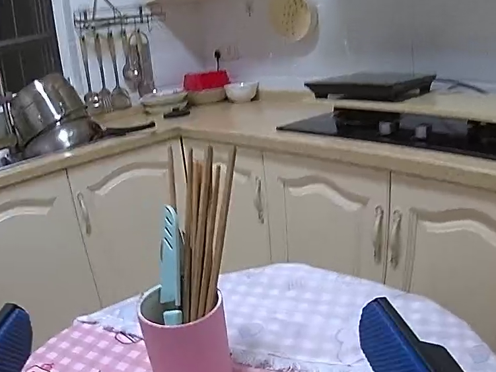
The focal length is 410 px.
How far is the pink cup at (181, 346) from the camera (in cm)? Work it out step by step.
True size: about 7.5 cm
Endpoints: (147, 352), (227, 339)
Size in pixels = sqrt((227 - 147)^2 + (352 - 339)^2) = 81 px
Distance = focal length * true size / size in pixels = 410 * 7.5 / 81 = 38.0 cm
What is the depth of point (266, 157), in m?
1.13
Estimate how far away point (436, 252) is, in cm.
76.1
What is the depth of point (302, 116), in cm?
130.0
